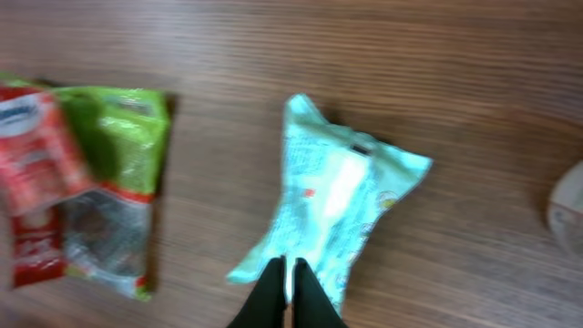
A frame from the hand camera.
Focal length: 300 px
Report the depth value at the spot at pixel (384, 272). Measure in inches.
That's 7.7in.

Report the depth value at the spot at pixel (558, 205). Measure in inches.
That's 5.9in.

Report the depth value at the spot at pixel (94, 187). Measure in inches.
That's 8.4in.

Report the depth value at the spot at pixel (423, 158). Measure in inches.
That's 6.7in.

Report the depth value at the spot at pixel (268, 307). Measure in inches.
That's 2.5in.

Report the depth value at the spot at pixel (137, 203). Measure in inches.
That's 8.8in.

